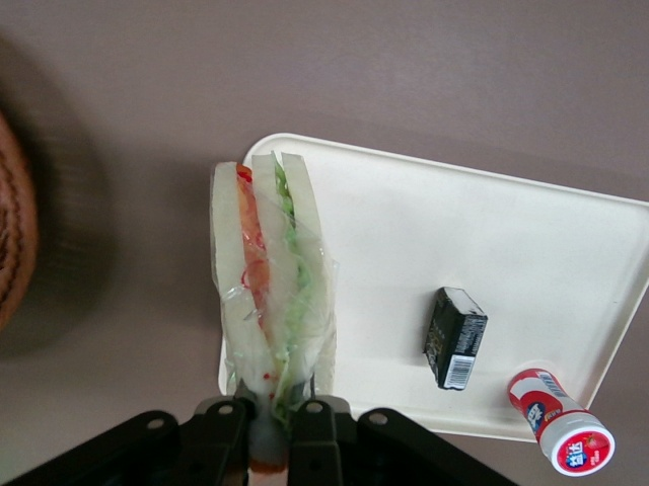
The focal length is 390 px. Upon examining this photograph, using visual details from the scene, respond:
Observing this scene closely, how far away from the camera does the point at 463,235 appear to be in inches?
13.76

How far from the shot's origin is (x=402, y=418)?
11.0cm

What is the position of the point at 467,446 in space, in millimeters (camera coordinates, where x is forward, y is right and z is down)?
(428, 154, 217)

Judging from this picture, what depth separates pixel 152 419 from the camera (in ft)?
0.36

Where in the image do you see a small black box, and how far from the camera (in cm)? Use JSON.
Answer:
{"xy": [456, 337], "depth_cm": 32.4}

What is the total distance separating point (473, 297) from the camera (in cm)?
36.9

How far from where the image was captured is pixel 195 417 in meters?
0.12

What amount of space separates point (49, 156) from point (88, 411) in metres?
0.25

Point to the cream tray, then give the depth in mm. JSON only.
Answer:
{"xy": [407, 233], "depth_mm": 346}

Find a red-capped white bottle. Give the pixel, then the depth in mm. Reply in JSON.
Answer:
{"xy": [564, 422], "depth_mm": 335}

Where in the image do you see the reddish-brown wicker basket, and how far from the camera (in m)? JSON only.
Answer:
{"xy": [13, 233], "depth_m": 0.272}

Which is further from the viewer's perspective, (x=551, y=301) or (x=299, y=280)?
(x=551, y=301)

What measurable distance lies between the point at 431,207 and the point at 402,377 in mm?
175

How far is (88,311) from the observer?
35.7cm

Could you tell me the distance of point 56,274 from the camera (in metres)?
0.34

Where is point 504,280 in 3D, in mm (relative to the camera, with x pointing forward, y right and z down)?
(366, 166, 31)

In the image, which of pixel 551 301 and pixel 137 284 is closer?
pixel 137 284

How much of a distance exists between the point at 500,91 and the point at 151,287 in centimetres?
34.0

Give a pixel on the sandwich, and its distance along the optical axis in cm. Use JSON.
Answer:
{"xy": [269, 282], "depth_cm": 13.9}

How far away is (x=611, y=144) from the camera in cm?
33.1

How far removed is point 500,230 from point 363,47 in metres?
0.19

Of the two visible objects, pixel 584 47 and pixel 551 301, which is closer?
pixel 584 47
